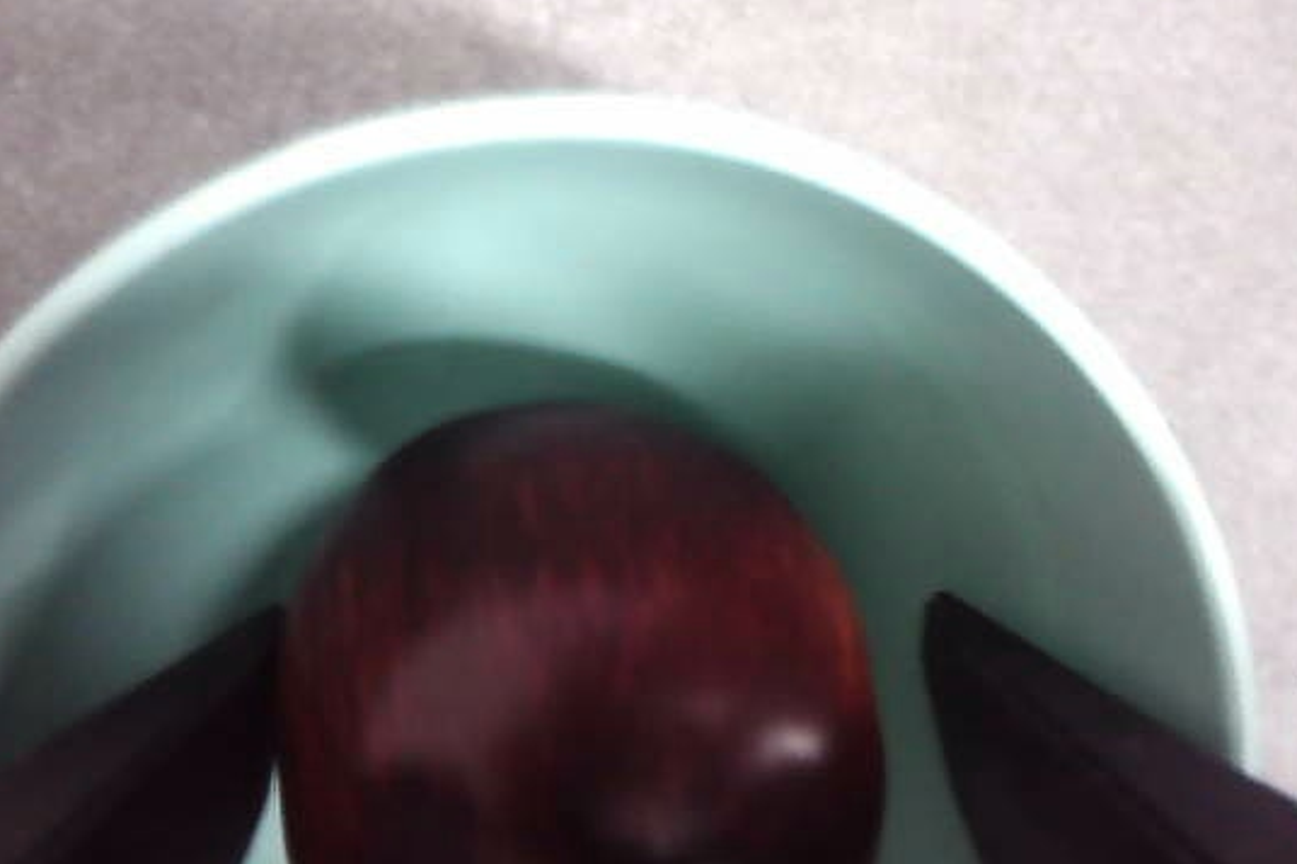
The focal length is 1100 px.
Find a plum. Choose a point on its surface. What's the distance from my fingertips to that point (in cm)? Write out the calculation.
Where the fingertips would meet: pixel (622, 630), depth ≈ 12.3 cm
Plum: pixel (584, 683), depth ≈ 8.7 cm
Ahead = object depth - fingertip depth = 8.7 - 12.3 = -3.6 cm
Right of the fingertips ≈ -0.3 cm
Down from the fingertips ≈ -0.4 cm
Total distance = √(ahead² + right² + down²) = √((-3.6)² + (-0.3)² + (-0.4)²) = 3.6 cm
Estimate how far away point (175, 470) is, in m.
0.12
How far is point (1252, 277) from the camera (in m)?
0.16
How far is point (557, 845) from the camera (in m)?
0.08
